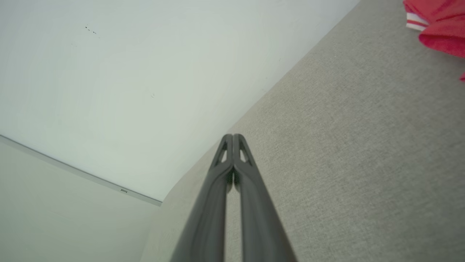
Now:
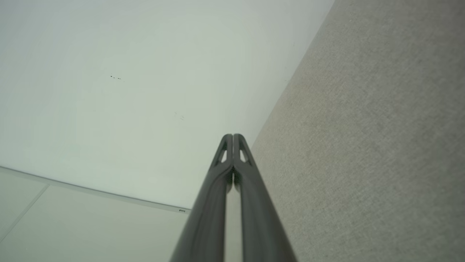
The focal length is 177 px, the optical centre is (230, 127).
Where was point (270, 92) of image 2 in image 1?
[246, 96]
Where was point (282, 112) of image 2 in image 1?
[255, 117]
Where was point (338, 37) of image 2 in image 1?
[322, 66]
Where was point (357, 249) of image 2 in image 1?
[295, 246]
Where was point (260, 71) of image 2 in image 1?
[243, 74]
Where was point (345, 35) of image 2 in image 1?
[328, 67]
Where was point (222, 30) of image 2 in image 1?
[220, 21]
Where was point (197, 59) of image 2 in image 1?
[186, 40]
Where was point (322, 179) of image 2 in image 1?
[279, 183]
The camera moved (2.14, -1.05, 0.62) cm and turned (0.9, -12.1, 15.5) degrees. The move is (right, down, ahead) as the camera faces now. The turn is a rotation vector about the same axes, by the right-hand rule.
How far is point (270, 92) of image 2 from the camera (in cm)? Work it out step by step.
Same point in image 1: (246, 96)
Lens distortion: small
With the camera's turn undone = (246, 96) rotated by (-0.9, 12.1, -15.5) degrees = (275, 89)
Shift in x = 275 - 270 = 5 px, too small to triangulate
Depth by eye: about 62.0 cm
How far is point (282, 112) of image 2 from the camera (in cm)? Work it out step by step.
Same point in image 1: (255, 117)
Lens distortion: small
With the camera's turn undone = (255, 117) rotated by (-0.9, 12.1, -15.5) degrees = (291, 107)
Shift in x = 291 - 282 = 9 px, too small to triangulate
Depth by eye: about 38.8 cm
